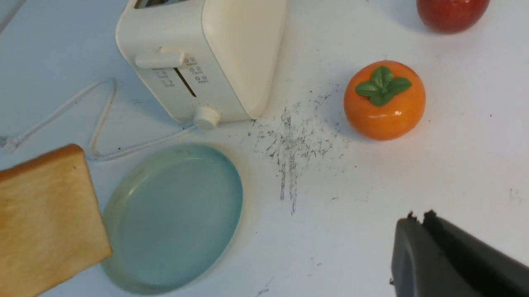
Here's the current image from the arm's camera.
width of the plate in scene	0.189 m
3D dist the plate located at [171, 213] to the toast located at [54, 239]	0.165 m
